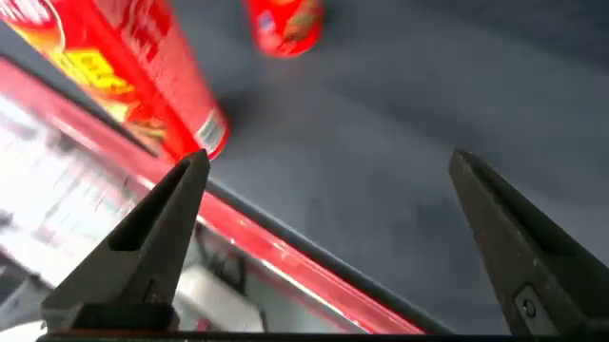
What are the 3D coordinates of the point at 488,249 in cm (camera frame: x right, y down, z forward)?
(5.9, 2.5, 10.2)

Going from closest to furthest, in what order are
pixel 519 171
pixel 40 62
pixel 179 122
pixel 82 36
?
pixel 82 36
pixel 179 122
pixel 519 171
pixel 40 62

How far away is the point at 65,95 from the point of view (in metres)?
0.298

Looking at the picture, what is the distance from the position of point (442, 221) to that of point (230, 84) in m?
0.220

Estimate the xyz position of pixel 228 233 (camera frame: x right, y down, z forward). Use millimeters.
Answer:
(-63, 49, 252)

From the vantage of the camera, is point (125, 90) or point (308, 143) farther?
point (308, 143)

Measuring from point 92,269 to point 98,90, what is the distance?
12.6 cm

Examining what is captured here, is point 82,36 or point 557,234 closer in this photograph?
point 557,234

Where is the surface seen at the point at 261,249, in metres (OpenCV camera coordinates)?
(-0.036, 0.060, 0.246)

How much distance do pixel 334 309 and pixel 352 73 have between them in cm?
20.8

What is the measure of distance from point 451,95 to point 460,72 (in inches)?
1.13

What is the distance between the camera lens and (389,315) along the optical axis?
22.0cm

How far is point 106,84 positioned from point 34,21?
39 millimetres

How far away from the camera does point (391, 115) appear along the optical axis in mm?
280

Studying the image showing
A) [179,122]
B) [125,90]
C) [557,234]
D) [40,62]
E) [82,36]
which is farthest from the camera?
[40,62]

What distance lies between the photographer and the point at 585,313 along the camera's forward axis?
6.7 cm

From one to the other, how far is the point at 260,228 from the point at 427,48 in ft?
0.771

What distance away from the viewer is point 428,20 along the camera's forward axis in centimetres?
32.2

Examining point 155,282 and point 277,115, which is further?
point 277,115

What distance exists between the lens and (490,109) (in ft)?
0.920

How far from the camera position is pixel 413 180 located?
0.840ft

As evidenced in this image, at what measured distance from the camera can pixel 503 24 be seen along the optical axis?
313 mm

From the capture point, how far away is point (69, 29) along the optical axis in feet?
0.424
